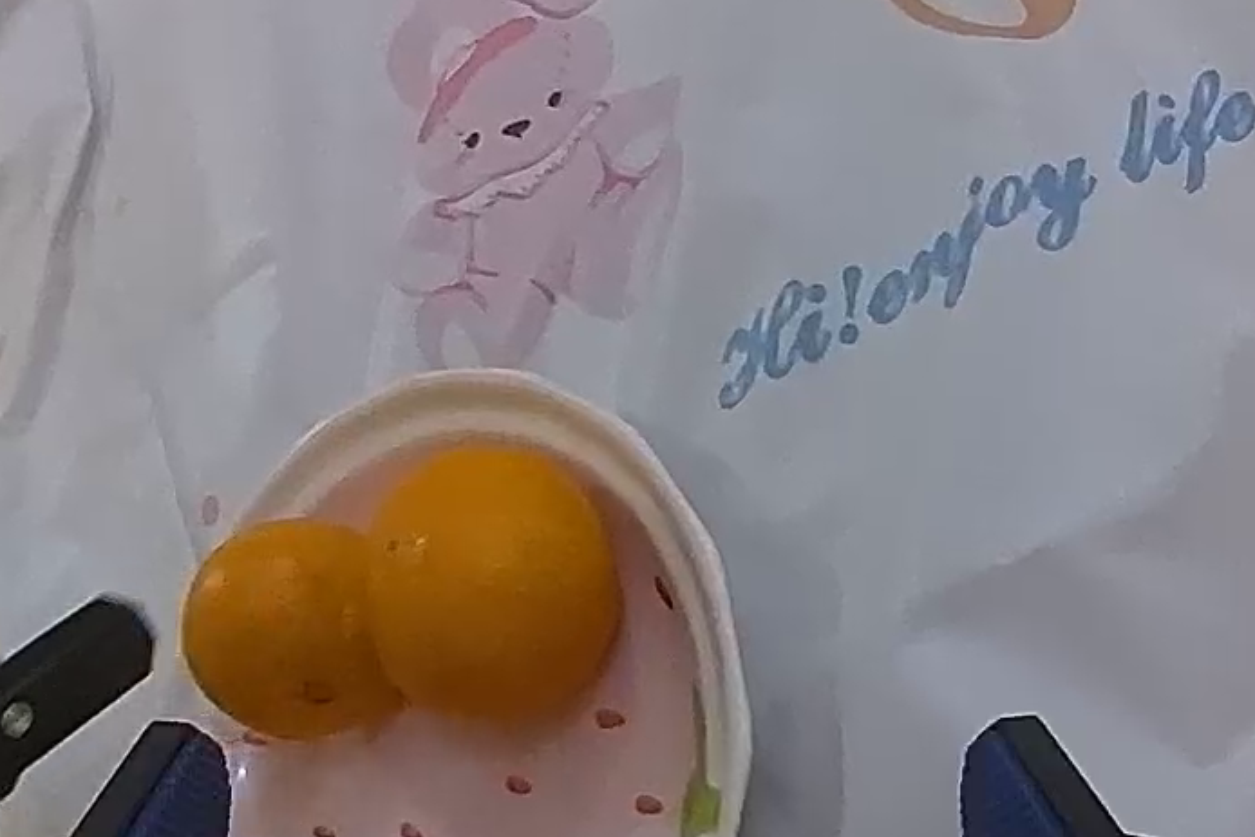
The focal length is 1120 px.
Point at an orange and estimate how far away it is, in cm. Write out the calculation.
Pixel: (492, 572)
Endpoints: (494, 445), (494, 722)
Size in the image = 722 - 445 = 277 px
True size ≈ 6.2 cm
Distance from the camera = focal length · true size / size in the image = 1120 · 6.2 / 277 = 25.1 cm
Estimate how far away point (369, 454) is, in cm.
30.6
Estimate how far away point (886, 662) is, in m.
0.204
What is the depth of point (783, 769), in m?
0.218
